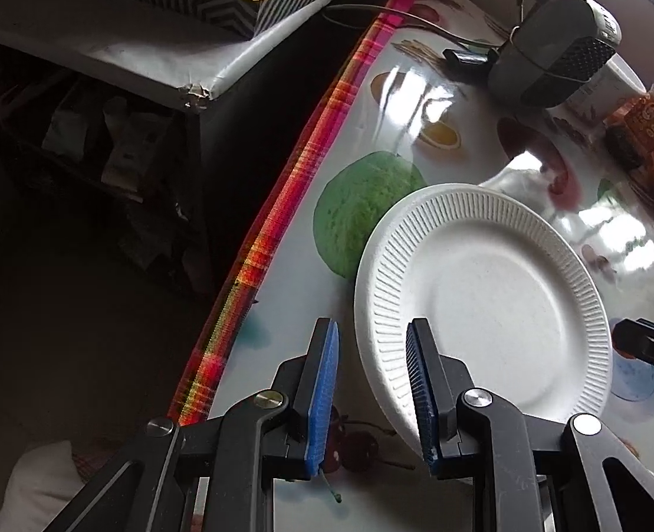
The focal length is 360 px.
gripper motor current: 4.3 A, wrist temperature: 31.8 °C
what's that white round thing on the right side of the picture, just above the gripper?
it's a disposable plate with a ridged rim.
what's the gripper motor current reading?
the gripper motor current is 4.3 A.
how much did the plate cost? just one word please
unknown
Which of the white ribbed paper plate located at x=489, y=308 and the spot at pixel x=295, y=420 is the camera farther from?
white ribbed paper plate located at x=489, y=308
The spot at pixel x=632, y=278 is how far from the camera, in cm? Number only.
23.9
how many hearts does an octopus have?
an octopus has three hearts.
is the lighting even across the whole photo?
no, the left side is very dark while the tabletop has bright glare on it.
